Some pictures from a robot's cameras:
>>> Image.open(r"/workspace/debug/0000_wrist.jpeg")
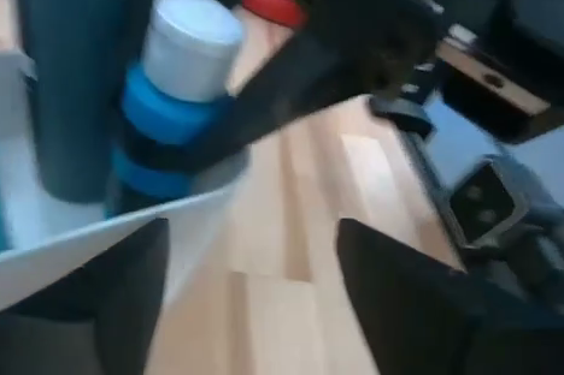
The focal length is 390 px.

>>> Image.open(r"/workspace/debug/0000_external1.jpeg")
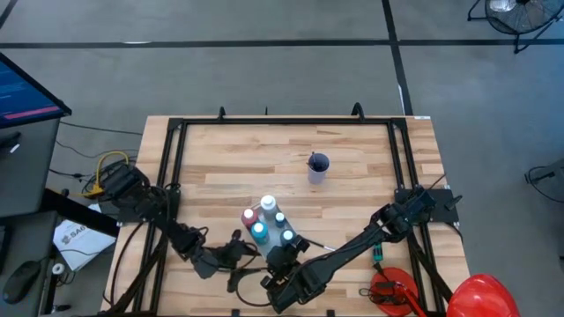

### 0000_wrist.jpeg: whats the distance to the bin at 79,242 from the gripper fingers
I estimate 0.048 metres.

